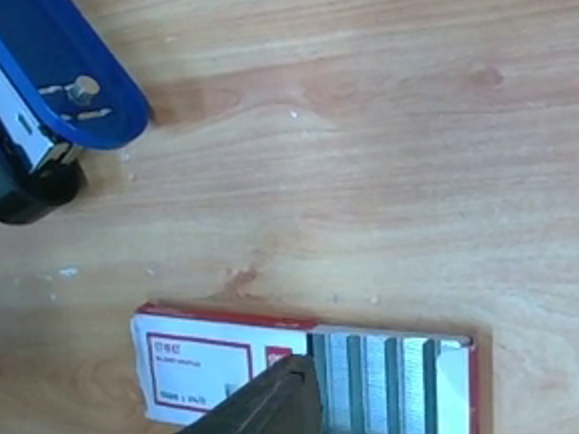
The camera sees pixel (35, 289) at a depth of 347 millimetres.
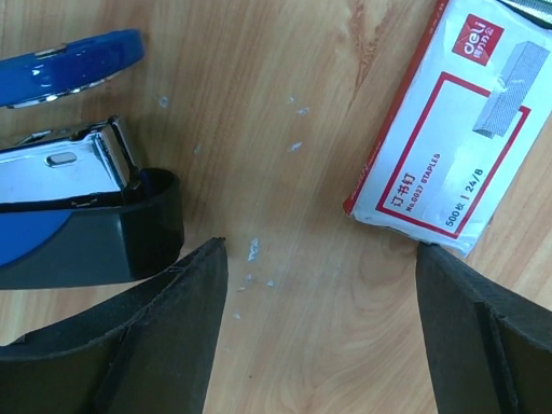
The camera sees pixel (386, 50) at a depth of 126 millimetres.
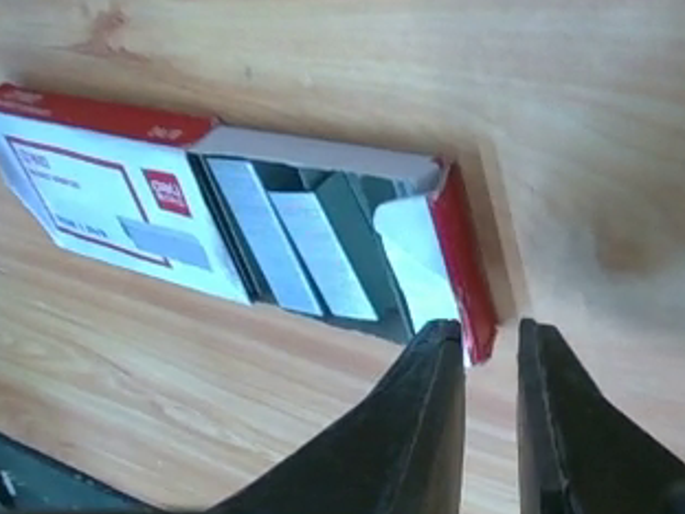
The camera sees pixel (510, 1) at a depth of 123 millimetres.
